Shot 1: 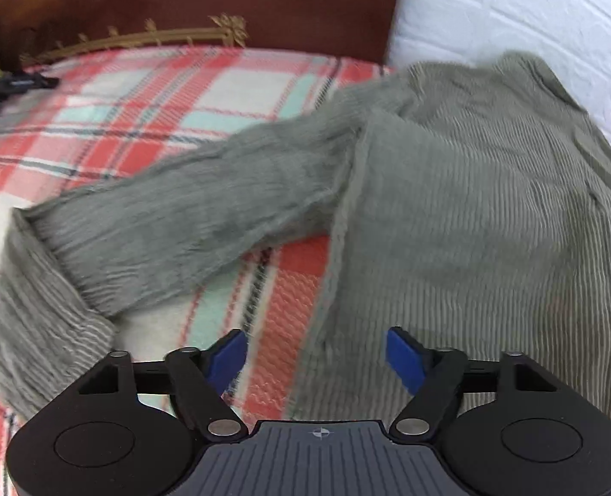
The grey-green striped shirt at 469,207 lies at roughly 18.8 cm from the camera.
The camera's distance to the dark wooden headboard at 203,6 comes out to 27.8 cm.
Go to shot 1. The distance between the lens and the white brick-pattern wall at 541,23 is 20.4 cm.
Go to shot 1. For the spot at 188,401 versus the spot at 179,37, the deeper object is the spot at 179,37.
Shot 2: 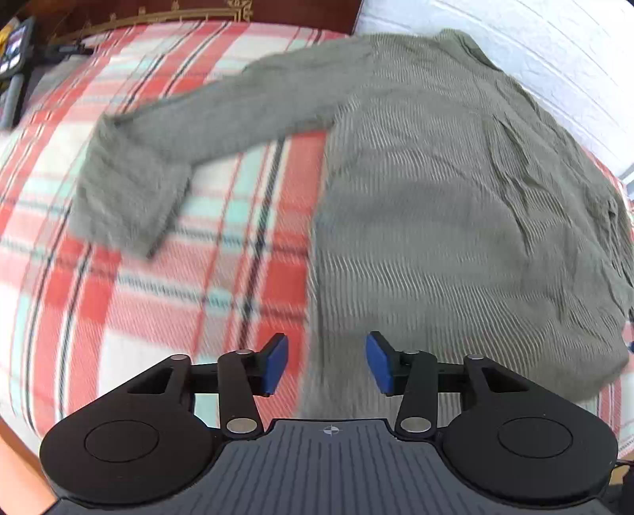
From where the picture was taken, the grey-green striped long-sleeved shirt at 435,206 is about 23.9 cm away.
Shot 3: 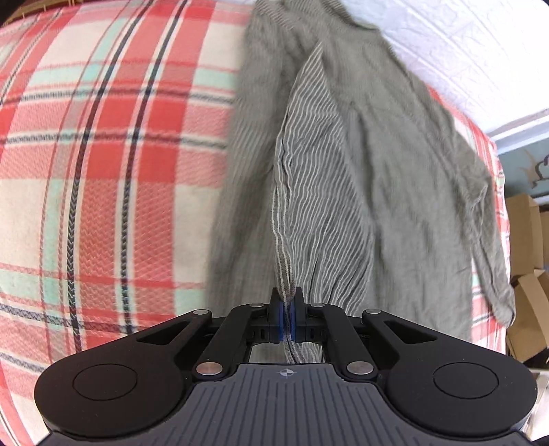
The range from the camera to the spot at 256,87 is 21.3 cm.
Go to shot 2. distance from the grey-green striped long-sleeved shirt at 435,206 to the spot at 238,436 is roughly 23.3 cm
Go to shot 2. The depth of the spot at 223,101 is 24.6 cm.
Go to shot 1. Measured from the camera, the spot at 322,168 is 20.0 cm away.
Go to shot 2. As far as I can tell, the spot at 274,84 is 26.1 cm from the camera.
